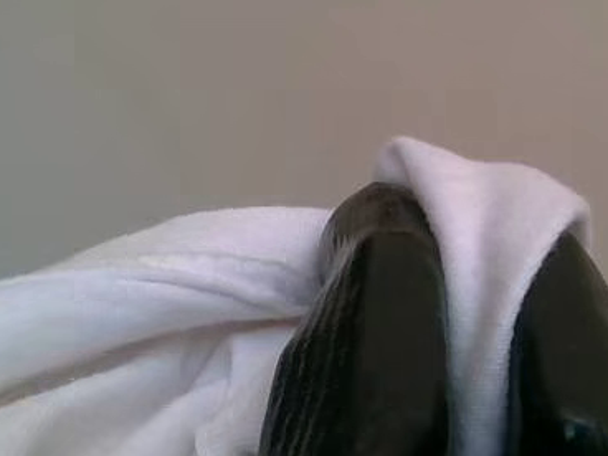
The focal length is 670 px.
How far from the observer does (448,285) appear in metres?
0.065

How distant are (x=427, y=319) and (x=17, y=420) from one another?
0.198 ft

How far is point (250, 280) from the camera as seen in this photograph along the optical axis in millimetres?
95

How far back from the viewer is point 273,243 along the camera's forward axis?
9.6 cm

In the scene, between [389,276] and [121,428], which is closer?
[389,276]

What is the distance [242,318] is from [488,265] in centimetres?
4.2

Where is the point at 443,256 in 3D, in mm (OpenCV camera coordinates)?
(14, 3, 68)

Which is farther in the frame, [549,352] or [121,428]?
[121,428]

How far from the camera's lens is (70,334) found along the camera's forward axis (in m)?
0.096

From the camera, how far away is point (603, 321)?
0.189 ft

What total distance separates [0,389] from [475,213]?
66 millimetres

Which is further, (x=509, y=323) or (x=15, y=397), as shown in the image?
(x=15, y=397)

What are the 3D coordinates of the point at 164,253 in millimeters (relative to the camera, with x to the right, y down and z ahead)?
(-20, 3, 101)

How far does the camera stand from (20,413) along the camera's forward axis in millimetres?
93

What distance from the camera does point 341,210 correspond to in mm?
82

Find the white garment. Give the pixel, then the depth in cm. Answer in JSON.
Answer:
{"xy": [60, 400], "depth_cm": 9.5}

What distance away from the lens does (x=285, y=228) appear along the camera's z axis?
97 millimetres
